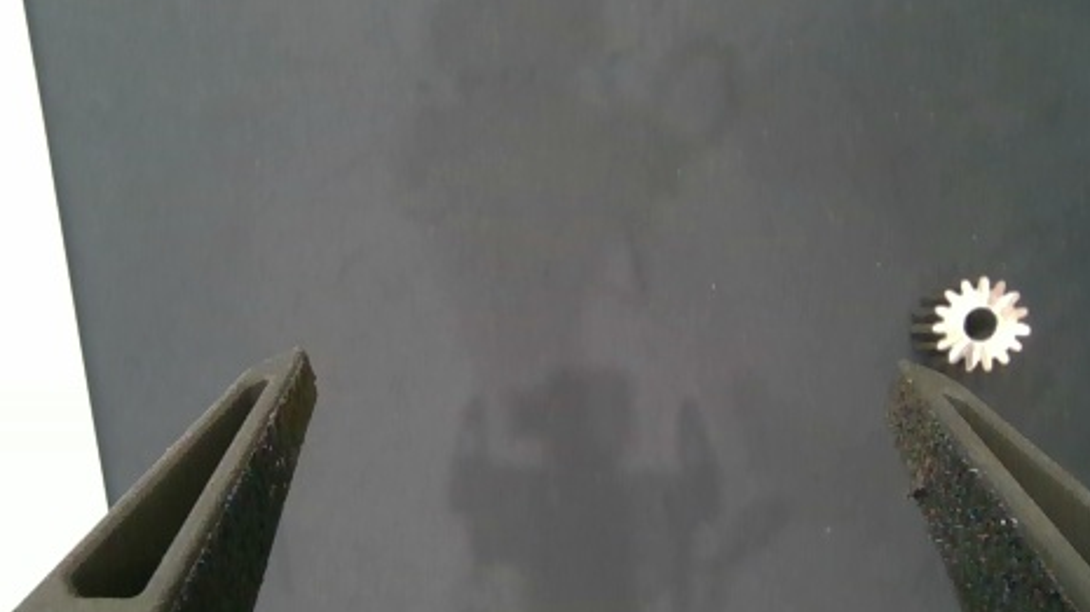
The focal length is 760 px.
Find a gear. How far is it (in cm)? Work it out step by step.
Pixel: (971, 329)
Opposite edges: (940, 300), (1018, 348)
Span in pixels = √((1018 - 940)² + (348 - 300)²) = 92 px
Physical span ≈ 4.1 cm
Depth = focal length · physical span / span in pixels = 760 · 4.1 / 92 = 33.9 cm
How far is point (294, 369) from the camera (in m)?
0.117
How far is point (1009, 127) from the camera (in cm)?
35.8
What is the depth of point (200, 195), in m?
0.383
